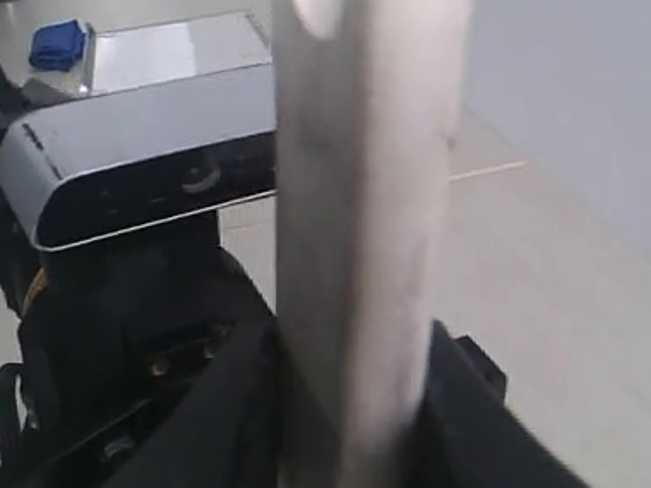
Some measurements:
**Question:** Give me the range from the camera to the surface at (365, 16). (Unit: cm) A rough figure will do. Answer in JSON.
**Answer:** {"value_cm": 7}

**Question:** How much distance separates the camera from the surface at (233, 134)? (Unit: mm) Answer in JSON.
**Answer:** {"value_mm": 192}

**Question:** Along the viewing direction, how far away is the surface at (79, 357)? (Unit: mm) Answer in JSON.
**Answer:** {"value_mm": 199}

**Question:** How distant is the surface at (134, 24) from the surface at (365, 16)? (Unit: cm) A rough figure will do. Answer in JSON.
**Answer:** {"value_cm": 146}

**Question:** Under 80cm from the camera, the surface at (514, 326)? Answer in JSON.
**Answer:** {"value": true}

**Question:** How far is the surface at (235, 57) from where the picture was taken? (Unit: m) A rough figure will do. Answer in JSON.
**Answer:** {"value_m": 1.21}

